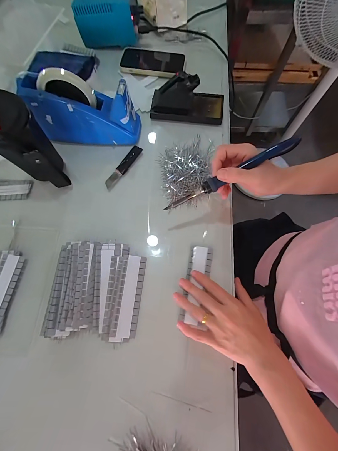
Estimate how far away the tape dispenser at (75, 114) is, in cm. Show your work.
Edges: (17, 95), (130, 96)
True size across the view ≈ 21.1 cm
Size in the image = √((130 − 17)² + (96 − 95)²) = 113 px
Focal length ≈ 200 px
Distance = focal length × true size / size in the image = 200 × 21.1 / 113 = 37.3 cm
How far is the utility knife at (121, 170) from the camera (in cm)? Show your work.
Edges: (139, 147), (107, 188)
True size across the view ≈ 10.7 cm
Size in the image = √((139 − 107)² + (188 − 147)²) = 52 px
Distance = focal length × true size / size in the image = 200 × 10.7 / 52 = 41.2 cm
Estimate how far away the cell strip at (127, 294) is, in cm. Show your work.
Edges: (136, 256), (119, 343)
True size across the view ≈ 14.5 cm
Size in the image = √((136 − 119)² + (343 − 256)²) = 89 px
Distance = focal length × true size / size in the image = 200 × 14.5 / 89 = 32.6 cm
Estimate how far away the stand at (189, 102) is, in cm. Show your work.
Edges: (152, 99), (223, 99)
True size across the view ≈ 15.5 cm
Size in the image = 223 − 152 = 71 px
Distance = focal length × true size / size in the image = 200 × 15.5 / 71 = 43.7 cm
